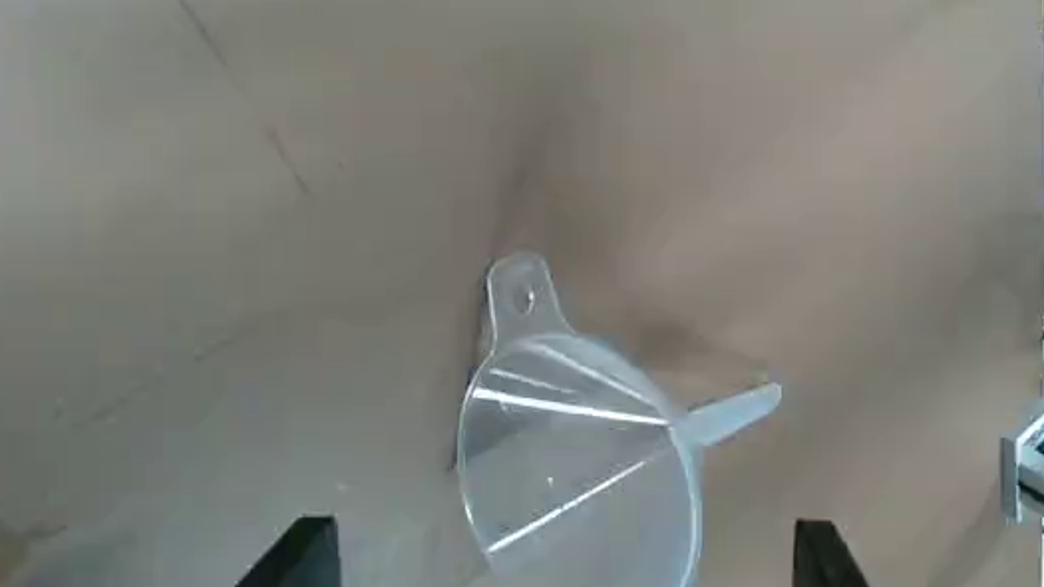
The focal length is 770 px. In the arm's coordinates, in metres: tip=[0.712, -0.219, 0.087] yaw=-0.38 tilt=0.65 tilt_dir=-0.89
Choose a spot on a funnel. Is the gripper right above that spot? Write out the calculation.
Funnel: at (579, 480)
Where the gripper would land: (422, 356)
Gap right in the image ≈ 0.040 m
Gap up in the image ≈ -0.049 m
Image right, in the arm's axes = (cos(yaw), sin(yaw)) = (cos(-0.38), sin(-0.38)) = (0.929, -0.371)
Image up, in the arm's axes = (-sin(yaw), cos(yaw)) = (0.371, 0.929)
Move = gap right × image right + gap up × image up = 0.040 × (0.929, -0.371) + (-0.049) × (0.371, 0.929) = (0.019, -0.060) m
New position = tip + move = (0.712, -0.219) + (0.019, -0.060) = (0.731, -0.279) m
Distance to move = √(0.019² + (-0.060)²) = 0.063 m
Lined up (within 0.02 m)? 0.063 ≥ 0.02, so no
